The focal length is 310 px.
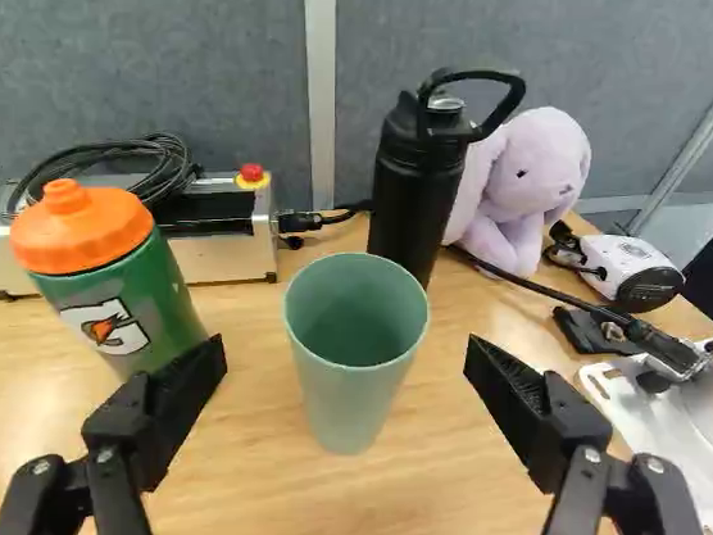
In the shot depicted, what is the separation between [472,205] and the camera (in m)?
0.387

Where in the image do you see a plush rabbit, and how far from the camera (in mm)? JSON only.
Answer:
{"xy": [526, 185], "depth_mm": 366}

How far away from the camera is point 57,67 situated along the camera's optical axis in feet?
1.254

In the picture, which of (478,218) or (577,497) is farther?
(478,218)

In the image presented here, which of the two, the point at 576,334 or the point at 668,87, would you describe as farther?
the point at 668,87

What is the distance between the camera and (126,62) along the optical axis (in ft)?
1.305

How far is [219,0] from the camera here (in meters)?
0.379

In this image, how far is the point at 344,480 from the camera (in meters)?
0.252

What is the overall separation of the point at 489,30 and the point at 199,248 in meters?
0.517

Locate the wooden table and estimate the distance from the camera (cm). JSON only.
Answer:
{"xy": [271, 503], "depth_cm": 23.6}

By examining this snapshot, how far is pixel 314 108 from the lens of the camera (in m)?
0.451

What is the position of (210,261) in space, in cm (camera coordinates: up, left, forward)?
(0.8, 18.2, 37.7)

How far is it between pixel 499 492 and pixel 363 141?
1.633 feet

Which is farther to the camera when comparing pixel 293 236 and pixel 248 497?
pixel 293 236

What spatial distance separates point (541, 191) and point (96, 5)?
577 millimetres

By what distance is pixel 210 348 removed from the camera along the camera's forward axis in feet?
0.526

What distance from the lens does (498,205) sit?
408mm

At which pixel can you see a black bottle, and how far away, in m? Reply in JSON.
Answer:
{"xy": [419, 190], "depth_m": 0.236}

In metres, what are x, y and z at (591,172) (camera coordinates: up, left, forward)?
(0.212, -0.525, 0.703)

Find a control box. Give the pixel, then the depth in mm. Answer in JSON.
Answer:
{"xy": [219, 229], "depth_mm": 356}

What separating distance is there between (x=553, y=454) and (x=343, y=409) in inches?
4.36

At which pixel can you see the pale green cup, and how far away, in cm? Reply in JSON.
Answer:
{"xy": [350, 349], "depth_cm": 27.9}
